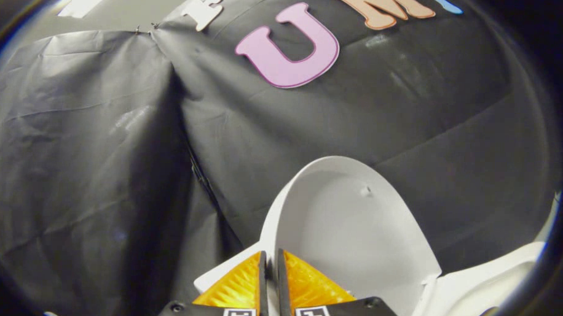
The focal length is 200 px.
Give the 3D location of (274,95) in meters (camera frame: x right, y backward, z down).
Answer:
(-0.021, -0.614, -0.230)

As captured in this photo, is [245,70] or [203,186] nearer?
[245,70]

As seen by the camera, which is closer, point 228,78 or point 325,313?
point 325,313

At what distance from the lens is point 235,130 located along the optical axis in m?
0.695

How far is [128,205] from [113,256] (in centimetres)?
19.5

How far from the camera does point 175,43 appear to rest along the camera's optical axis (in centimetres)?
72.6

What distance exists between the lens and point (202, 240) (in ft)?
2.103

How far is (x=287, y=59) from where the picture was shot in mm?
567

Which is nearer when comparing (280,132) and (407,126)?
(407,126)

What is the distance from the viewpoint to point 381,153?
19.80 inches

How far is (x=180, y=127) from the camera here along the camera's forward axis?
770 millimetres

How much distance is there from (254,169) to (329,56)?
0.481 meters

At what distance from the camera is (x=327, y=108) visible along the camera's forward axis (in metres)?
0.552

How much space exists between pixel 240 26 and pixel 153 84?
17.16 inches

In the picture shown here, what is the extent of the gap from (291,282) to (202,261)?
0.670 metres

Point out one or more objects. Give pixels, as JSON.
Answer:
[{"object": "bowl", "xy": [480, 298]}, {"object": "raised toilet lid", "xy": [361, 234]}]

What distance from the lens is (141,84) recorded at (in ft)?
2.044

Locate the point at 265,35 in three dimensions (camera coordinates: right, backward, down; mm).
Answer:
(-49, -567, -484)
